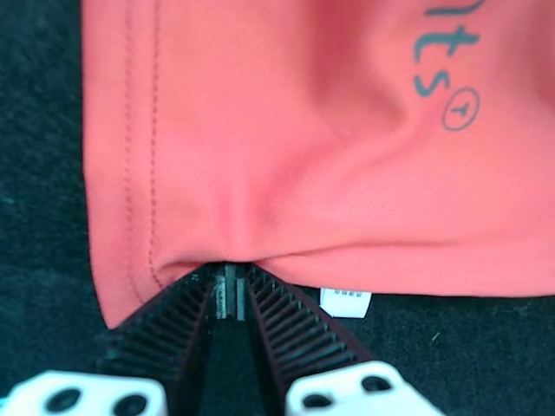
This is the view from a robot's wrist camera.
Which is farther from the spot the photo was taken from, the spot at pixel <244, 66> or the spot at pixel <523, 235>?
My answer is the spot at pixel <523, 235>.
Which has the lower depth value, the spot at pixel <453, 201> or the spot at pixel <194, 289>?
The spot at pixel <194, 289> is nearer.
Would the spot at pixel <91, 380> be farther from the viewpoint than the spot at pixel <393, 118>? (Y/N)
N
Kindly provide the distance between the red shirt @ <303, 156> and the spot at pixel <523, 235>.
Straight line: 8.5 cm.
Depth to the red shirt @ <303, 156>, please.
12.0 cm.
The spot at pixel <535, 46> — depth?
It's roughly 12.1 cm from the lens.
